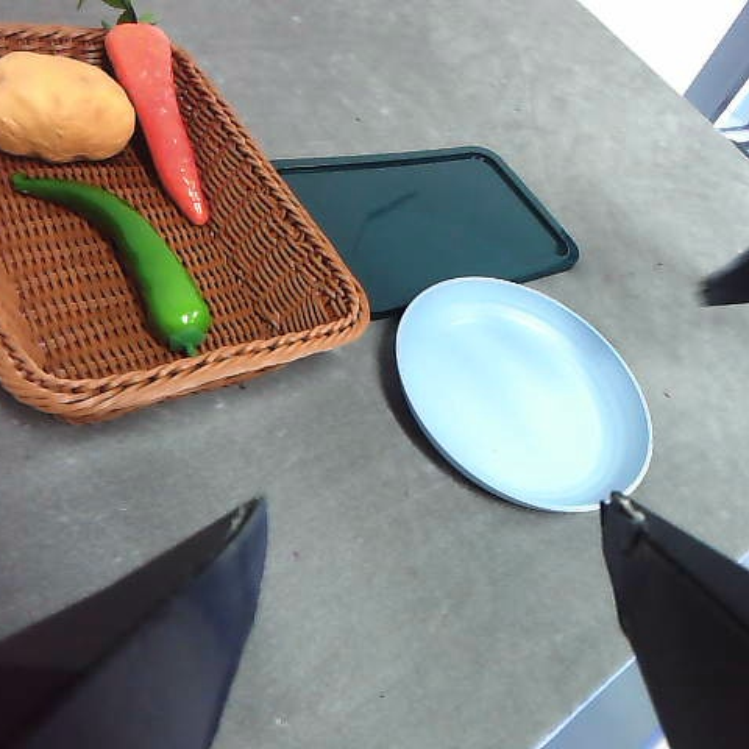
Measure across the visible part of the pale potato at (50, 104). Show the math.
Physical size ≈ 6.1 cm
Opposite edges: (44, 159), (56, 56)
Apparent size = √((56 − 44)² + (159 − 56)²) = 104 px
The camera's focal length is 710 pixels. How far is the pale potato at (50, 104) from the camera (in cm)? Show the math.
Depth = focal length × physical size / apparent size = 710 × 6.1 / 104 = 41.6 cm
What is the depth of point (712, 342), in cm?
67.0
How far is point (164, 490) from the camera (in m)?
0.366
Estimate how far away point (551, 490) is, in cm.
47.1
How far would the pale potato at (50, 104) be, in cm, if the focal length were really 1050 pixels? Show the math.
Depth = focal length × physical size / apparent size = 1050 × 6.1 / 104 = 61.6 cm
